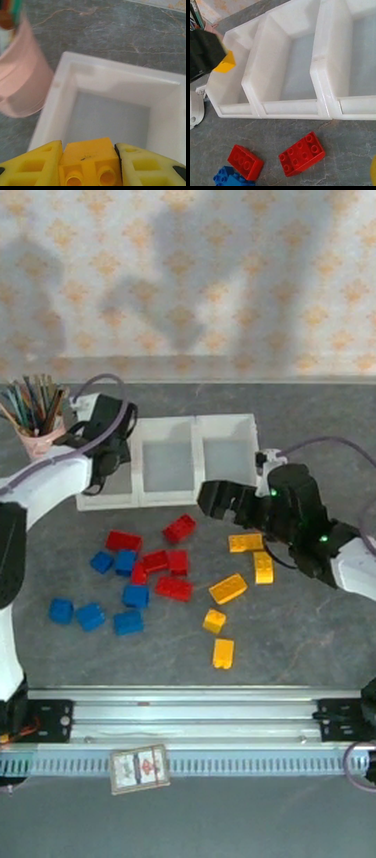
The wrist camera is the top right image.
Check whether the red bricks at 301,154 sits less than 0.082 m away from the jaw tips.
No
